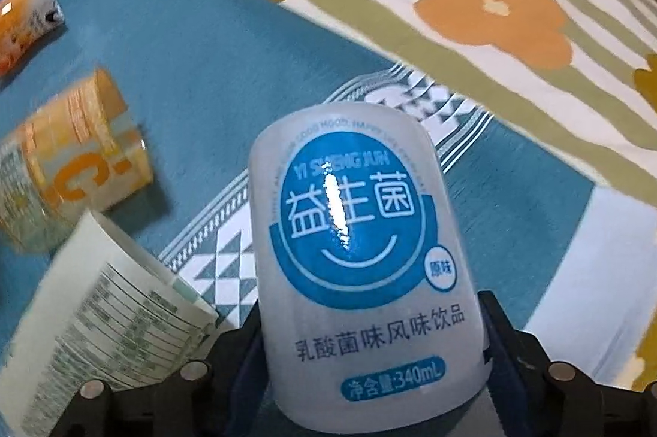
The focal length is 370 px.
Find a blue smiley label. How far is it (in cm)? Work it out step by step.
Location: (355, 233)
Edges: (332, 307), (379, 140)
Apparent size = sqrt((379 - 332)**2 + (307 - 140)**2) = 173 px
Real size ~ 3.8 cm
Depth = focal length * real size / apparent size = 370 * 3.8 / 173 = 8.1 cm
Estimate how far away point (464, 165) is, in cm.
17.9
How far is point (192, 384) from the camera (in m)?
0.066
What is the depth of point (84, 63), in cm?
17.9
